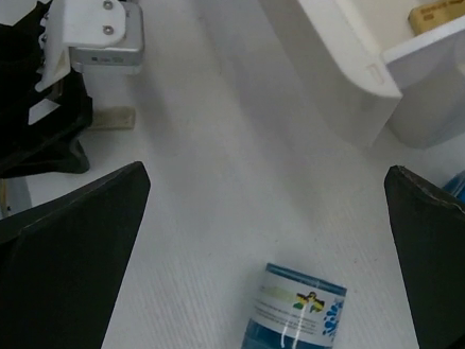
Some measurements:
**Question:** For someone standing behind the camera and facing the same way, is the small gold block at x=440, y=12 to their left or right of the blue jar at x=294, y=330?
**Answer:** right

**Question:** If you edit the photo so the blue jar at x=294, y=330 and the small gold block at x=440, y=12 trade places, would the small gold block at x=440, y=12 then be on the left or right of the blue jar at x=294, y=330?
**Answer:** left

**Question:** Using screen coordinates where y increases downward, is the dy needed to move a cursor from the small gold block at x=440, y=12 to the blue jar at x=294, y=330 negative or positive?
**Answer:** positive

